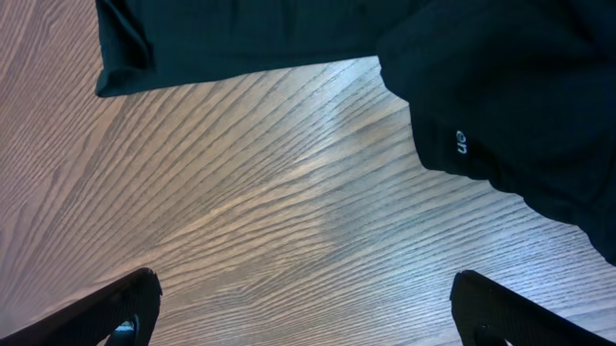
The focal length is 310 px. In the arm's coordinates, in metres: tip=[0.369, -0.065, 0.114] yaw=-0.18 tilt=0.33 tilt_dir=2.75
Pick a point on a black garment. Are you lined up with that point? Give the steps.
Black garment: pixel (499, 65)
Spot straight below the gripper: (366, 162)
Offset right in the image ≈ 0.057 m
Offset up in the image ≈ 0.062 m
Image right, in the arm's axes = (cos(yaw), sin(yaw)) = (cos(-0.18), sin(-0.18)) = (0.984, -0.179)
Image up, in the arm's axes = (-sin(yaw), cos(yaw)) = (0.179, 0.984)
Move = offset right × image right + offset up × image up = 0.057 × (0.984, -0.179) + 0.062 × (0.179, 0.984) = (0.067, 0.051) m
Goal = tip + move = (0.369, -0.065) + (0.067, 0.051) = (0.436, -0.014) m
Length of the move = √(0.067² + 0.051²) = 0.084 m
Lined up (within 0.02 m)? 0.084 ≥ 0.02, so no
